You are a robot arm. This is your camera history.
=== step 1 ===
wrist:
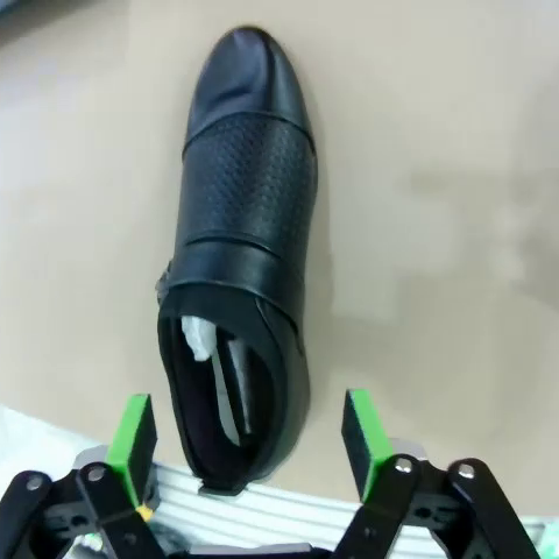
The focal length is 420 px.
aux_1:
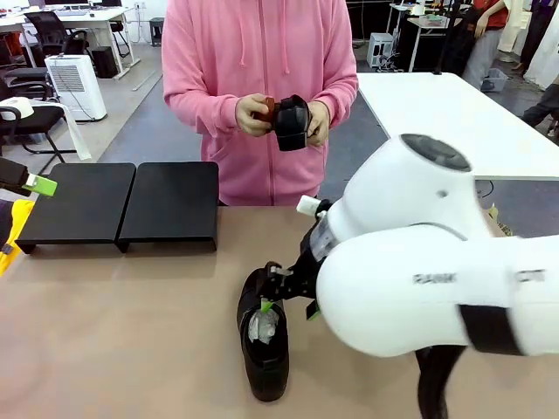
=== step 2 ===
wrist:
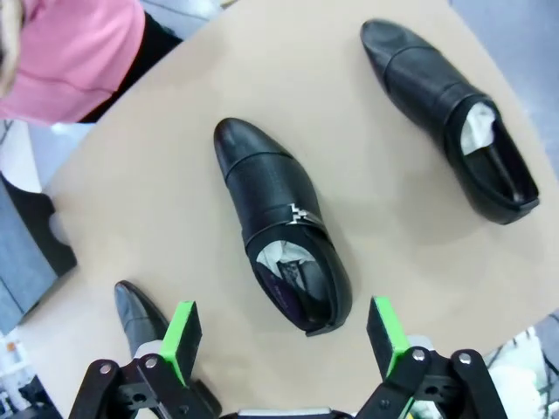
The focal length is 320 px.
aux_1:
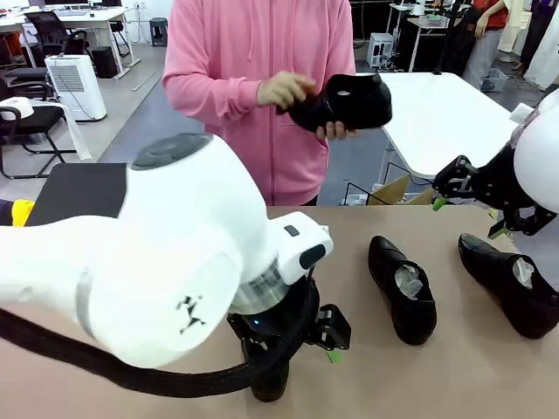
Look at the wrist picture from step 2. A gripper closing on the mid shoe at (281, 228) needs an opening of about 9 centimetres.
